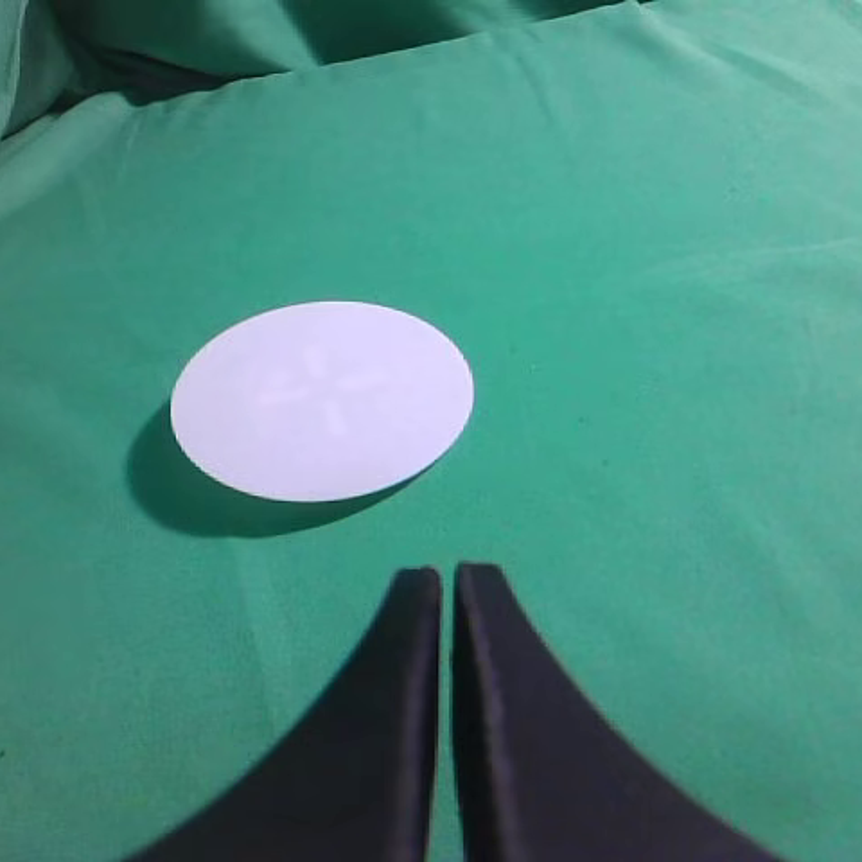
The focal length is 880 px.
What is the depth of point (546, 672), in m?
0.09
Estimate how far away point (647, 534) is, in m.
0.28
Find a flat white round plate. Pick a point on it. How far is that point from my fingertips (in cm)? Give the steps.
Where the fingertips would meet: pixel (451, 633), depth ≈ 12.0 cm
Flat white round plate: pixel (320, 399), depth ≈ 34.5 cm
Forward = object depth - fingertip depth = 34.5 - 12.0 = 22.5 cm
Right of the fingertips ≈ -4.7 cm
Down from the fingertips ≈ -3.2 cm
Total distance = sqrt(forward^2 + right^2 + down^2) = sqrt(22.5^2 + (-4.7)^2 + (-3.2)^2) = 23.2 cm
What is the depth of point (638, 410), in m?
0.33
